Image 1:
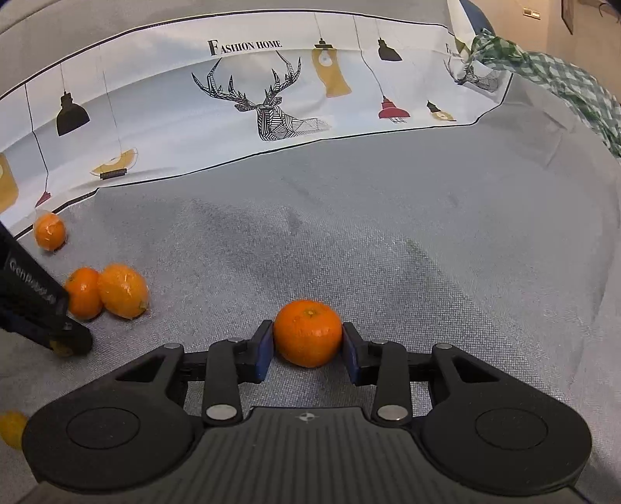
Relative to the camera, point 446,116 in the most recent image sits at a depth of 20.5 inches.
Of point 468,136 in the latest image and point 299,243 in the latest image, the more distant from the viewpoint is point 468,136 in the latest image.
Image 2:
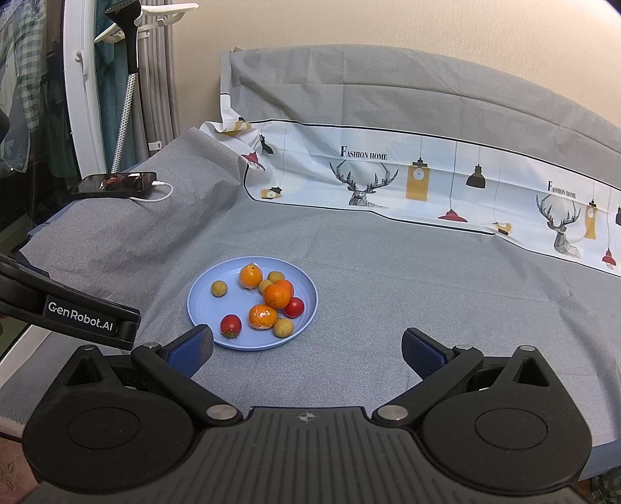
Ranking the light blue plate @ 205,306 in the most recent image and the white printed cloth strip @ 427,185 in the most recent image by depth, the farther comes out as the white printed cloth strip.
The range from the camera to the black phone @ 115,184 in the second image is 16.1 inches.
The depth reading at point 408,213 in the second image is 27.5 inches.
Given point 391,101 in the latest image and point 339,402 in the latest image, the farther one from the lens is point 391,101 in the latest image.
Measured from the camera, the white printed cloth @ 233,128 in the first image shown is 14.9 inches away.
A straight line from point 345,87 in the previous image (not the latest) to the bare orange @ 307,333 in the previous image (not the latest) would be 19.3 inches long.
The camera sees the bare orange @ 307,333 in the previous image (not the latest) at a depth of 4.8 inches.
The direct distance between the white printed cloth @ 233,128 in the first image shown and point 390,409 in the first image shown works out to 16.2 inches.
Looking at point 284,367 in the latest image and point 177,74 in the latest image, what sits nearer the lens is point 284,367 in the latest image.
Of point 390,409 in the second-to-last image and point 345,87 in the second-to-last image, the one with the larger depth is point 345,87 in the second-to-last image.
